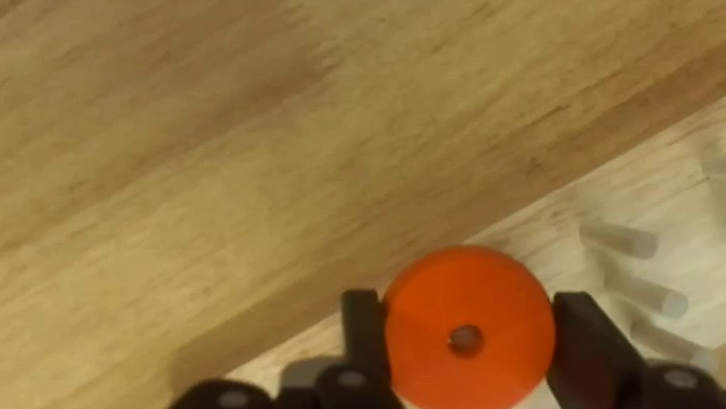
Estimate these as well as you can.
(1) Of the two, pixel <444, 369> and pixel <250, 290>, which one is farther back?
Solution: pixel <250, 290>
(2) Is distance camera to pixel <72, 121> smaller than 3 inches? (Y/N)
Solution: N
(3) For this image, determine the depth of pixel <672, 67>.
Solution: 7.9 inches
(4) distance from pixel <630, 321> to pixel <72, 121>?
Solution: 5.6 inches
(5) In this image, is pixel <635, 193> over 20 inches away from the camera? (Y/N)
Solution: N
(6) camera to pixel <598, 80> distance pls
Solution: 7.9 inches
